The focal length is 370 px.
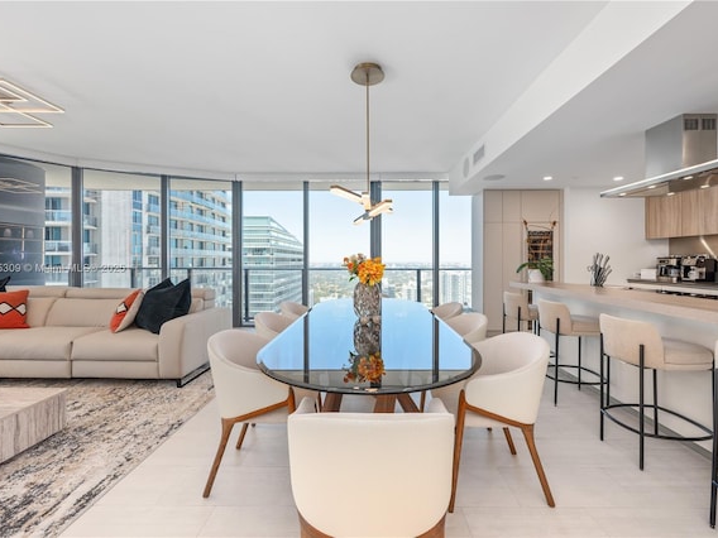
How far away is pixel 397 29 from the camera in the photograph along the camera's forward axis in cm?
223

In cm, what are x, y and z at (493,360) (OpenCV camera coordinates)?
(78, 53, 211)

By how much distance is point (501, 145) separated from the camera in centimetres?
353

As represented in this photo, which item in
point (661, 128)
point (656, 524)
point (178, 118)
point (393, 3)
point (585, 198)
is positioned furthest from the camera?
point (585, 198)

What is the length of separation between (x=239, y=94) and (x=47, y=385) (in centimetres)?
310

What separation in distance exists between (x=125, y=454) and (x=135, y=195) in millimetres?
4718

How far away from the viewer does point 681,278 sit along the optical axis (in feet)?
16.0

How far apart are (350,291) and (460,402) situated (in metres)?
4.74

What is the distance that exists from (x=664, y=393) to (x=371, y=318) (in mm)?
1974

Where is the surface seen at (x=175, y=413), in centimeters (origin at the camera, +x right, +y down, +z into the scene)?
(-139, 110, 282)

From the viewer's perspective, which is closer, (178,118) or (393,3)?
(393,3)

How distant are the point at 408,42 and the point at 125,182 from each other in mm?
5246

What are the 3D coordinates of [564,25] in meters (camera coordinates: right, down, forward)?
(1.21, -1.43, 2.13)

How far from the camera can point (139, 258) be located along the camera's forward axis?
582 cm

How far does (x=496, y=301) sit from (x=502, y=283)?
0.92 ft

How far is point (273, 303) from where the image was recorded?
6.34 metres

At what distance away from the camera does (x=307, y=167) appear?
556cm

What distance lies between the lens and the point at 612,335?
217cm

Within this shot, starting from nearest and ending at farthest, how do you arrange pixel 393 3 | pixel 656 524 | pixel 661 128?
pixel 656 524 → pixel 393 3 → pixel 661 128

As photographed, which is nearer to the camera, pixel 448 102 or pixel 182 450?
pixel 182 450

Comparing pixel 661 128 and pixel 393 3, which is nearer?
pixel 393 3

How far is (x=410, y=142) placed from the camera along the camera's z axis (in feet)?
14.2

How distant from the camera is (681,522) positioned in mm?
1614
